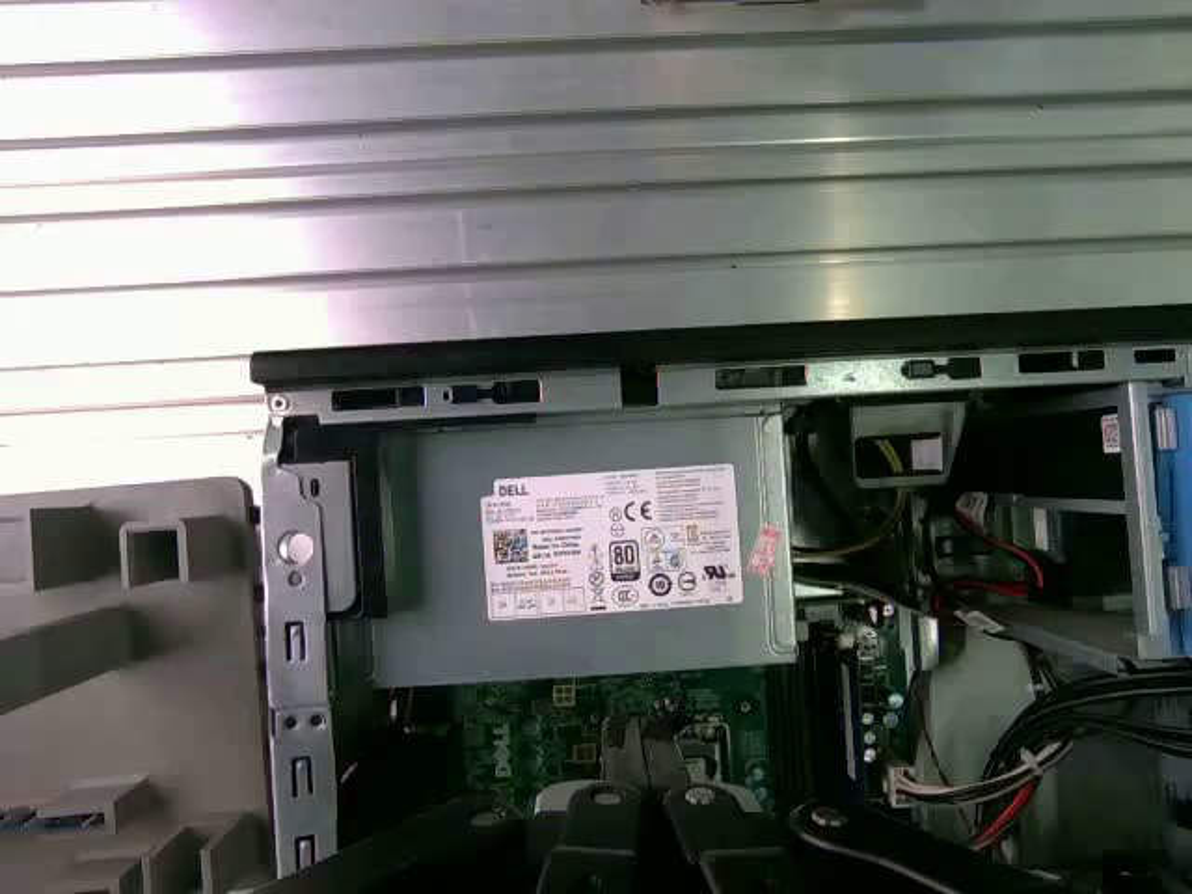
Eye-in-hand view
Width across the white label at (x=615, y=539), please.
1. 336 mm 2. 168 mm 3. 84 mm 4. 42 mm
4.
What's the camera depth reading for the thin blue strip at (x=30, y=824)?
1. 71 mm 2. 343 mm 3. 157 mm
2.
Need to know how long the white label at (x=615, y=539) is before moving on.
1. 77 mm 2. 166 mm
1.
